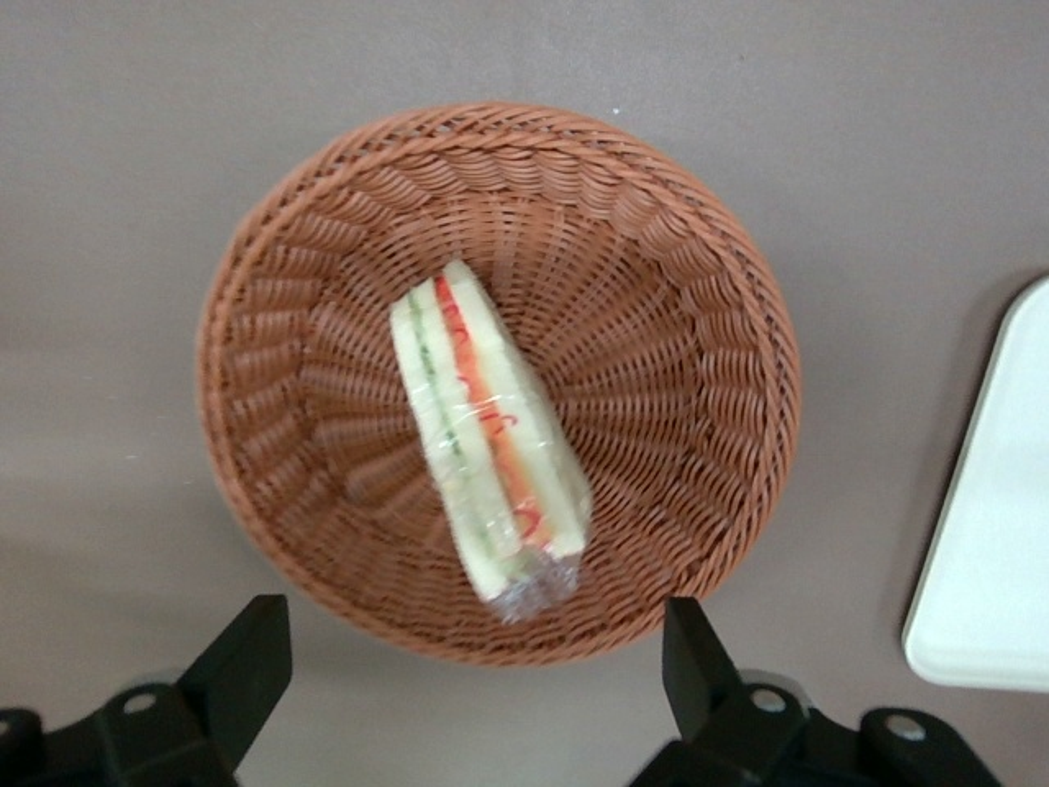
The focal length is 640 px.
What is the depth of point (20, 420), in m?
0.380
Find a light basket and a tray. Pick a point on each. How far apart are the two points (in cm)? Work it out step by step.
Light basket: pixel (656, 361), depth ≈ 33.6 cm
Tray: pixel (992, 541), depth ≈ 38.0 cm
Difference in the image plane ≈ 23.7 cm
Depth difference = 38.0 - 33.6 = 4.4 cm
Total distance = sqrt(difference in the image plane^2 + depth difference^2) = sqrt(23.7^2 + 4.4^2) = 24.1 cm
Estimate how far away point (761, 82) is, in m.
0.301
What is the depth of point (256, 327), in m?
0.310
